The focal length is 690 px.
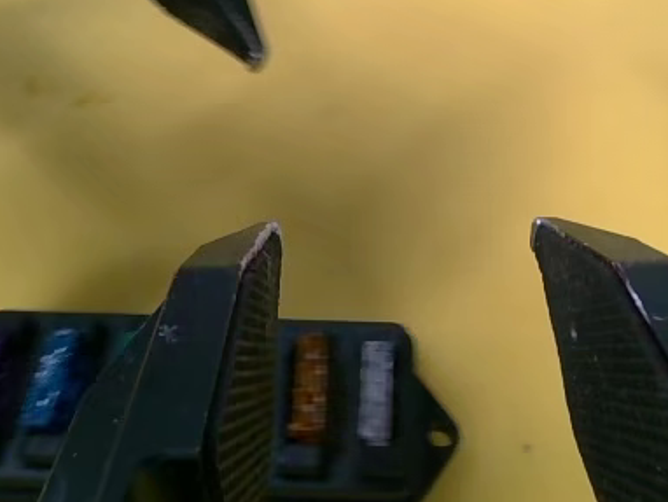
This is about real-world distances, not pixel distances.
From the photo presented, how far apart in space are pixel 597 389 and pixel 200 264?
0.05 metres

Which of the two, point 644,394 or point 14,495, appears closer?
point 644,394

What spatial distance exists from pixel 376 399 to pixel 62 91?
0.473 feet

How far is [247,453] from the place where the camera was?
7.2 centimetres

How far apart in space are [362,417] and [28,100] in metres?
0.15

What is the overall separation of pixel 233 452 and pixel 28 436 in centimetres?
8.5

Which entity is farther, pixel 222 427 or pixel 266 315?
pixel 266 315

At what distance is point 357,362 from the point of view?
14.1 centimetres

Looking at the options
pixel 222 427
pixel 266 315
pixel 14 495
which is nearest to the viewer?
pixel 222 427

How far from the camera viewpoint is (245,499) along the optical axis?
71 millimetres

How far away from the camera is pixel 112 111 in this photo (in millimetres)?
209

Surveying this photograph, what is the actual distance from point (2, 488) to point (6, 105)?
12.2 cm

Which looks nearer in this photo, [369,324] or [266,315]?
[266,315]

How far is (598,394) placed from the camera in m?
0.08

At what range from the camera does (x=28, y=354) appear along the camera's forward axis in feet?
0.48

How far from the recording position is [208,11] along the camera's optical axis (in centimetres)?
13.6

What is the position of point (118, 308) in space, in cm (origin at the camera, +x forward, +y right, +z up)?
(17.7, -5.4, -1.4)

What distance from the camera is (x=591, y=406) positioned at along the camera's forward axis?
8.3 cm

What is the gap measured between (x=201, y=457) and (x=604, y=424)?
46 millimetres

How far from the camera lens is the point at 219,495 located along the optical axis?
6.3 cm

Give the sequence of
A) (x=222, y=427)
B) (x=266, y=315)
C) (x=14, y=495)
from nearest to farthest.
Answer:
(x=222, y=427), (x=266, y=315), (x=14, y=495)

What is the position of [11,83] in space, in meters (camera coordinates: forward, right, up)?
(0.214, -0.102, 0.053)

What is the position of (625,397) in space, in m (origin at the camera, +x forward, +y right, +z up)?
(0.073, 0.030, -0.015)
